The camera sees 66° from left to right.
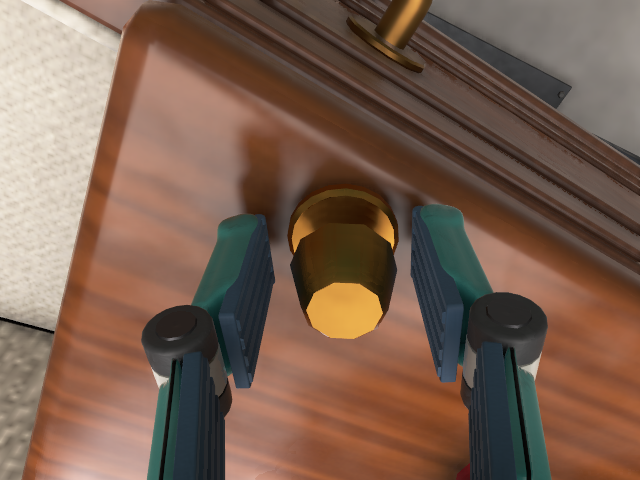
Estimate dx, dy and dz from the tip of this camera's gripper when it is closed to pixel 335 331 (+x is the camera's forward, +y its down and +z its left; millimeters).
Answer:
(-10, 14, 2)

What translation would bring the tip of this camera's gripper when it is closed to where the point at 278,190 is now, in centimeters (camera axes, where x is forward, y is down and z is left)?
(1.3, -2.4, 1.8)

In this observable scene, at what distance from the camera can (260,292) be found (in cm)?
13.3

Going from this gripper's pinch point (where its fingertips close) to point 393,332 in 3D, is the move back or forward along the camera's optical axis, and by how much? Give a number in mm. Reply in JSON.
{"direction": "forward", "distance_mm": 44}

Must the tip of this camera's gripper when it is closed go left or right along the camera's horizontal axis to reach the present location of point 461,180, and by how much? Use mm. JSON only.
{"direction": "right", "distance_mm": 39}

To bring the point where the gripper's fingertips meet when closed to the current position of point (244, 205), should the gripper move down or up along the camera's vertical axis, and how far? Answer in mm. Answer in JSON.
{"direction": "up", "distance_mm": 20}

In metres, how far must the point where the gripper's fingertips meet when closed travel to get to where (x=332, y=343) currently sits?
0.06

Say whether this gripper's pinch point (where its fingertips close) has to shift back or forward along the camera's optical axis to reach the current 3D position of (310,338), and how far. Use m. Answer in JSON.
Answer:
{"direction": "forward", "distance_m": 0.047}

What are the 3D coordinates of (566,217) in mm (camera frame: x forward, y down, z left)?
(191, -9, -95)

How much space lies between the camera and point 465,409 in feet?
0.66

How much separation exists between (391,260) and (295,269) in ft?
0.09

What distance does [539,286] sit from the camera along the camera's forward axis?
166mm

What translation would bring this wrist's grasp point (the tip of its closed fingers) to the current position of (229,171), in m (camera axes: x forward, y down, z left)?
(0.010, -0.029, 0.033)

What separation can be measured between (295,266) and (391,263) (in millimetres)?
26

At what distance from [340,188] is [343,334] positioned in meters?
0.04

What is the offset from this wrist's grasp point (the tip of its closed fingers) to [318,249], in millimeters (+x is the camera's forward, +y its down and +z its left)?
(-10, -6, 6)

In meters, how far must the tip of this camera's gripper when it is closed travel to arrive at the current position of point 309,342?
0.06

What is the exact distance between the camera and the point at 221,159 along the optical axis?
0.14 m

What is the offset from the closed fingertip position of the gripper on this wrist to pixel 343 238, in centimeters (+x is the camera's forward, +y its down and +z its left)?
(-1.0, -0.9, 0.0)

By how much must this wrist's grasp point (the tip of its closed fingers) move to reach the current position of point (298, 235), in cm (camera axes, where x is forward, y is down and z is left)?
(1.2, -1.0, 1.2)
